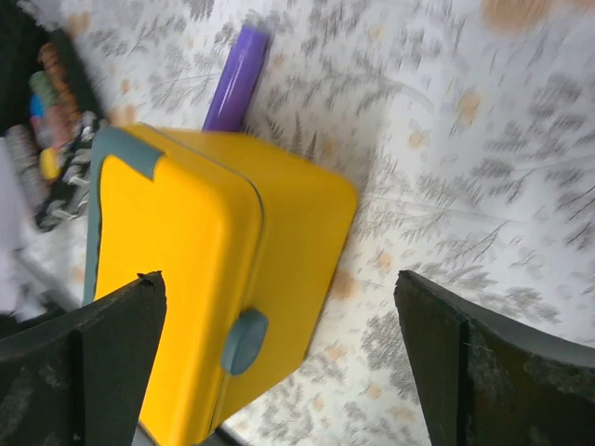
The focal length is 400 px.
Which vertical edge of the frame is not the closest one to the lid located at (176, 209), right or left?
Right

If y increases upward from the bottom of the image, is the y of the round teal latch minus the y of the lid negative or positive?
Negative

